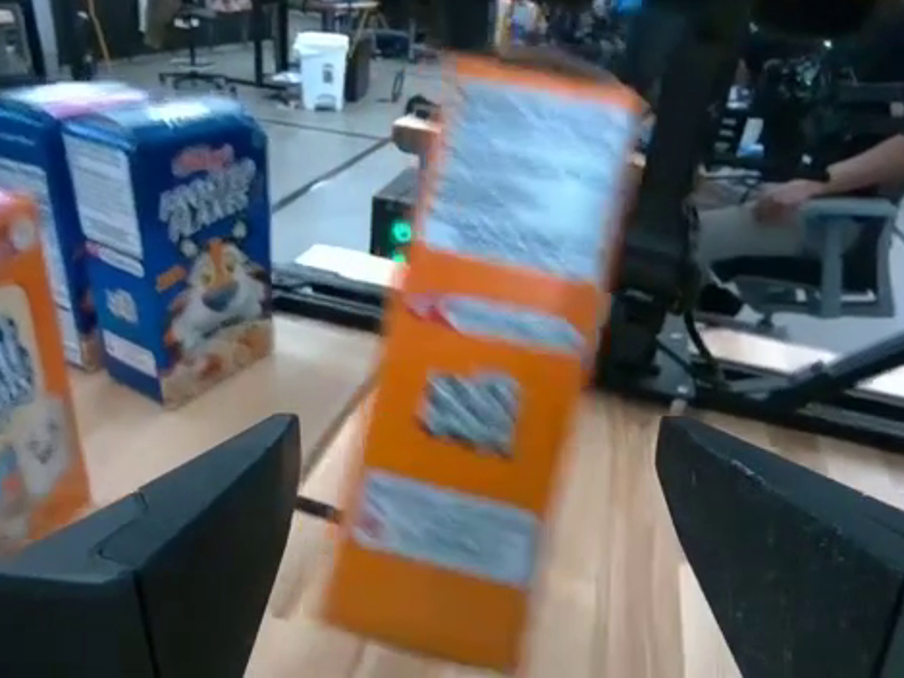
[request] In the image, is the blue cereal box at <22, 116> up or down from the orange box at <496, 311>?
[reply] up
[request] would the blue cereal box at <22, 116> travel farther from the camera or closer to it on its way to the orange box at <496, 311>?
[reply] closer
[request] Pretend the robot grabs the orange box at <496, 311> and brings it to the blue cereal box at <22, 116>. Does the gripper carry it left or right in the frame?
[reply] left
